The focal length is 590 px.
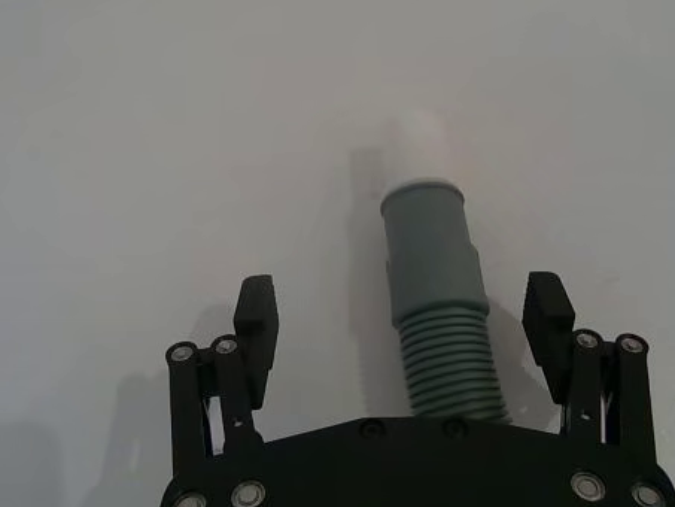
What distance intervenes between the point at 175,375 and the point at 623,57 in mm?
202

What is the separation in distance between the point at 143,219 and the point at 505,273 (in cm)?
13.1

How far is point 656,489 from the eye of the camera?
0.098 metres

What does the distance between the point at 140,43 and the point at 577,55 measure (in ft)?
0.611

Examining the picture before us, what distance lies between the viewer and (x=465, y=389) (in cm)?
15.1

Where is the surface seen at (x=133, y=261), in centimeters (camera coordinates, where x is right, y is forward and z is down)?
(-7.2, 21.3, 0.3)

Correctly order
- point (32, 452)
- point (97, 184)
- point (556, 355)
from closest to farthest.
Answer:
point (556, 355)
point (32, 452)
point (97, 184)

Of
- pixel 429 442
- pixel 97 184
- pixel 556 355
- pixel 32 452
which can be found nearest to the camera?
pixel 429 442

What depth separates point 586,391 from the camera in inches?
5.14

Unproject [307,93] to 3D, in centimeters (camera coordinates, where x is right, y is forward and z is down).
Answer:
(-1.2, 23.9, -6.6)

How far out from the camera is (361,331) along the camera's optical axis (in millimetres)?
192

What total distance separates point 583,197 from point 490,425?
0.117 metres

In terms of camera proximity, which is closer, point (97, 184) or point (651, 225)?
point (651, 225)

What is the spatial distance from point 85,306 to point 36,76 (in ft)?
0.377

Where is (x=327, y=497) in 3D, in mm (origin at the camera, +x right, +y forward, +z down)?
(-2, 100, 41)

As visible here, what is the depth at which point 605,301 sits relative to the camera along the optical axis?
0.181m

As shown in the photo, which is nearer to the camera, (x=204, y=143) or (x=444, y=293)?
(x=444, y=293)

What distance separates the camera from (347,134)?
227 millimetres

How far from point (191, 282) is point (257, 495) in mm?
117

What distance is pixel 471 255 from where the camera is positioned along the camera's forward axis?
16.1 cm

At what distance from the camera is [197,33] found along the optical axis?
0.259 meters

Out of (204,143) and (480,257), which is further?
(204,143)

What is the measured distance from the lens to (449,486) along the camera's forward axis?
100 millimetres
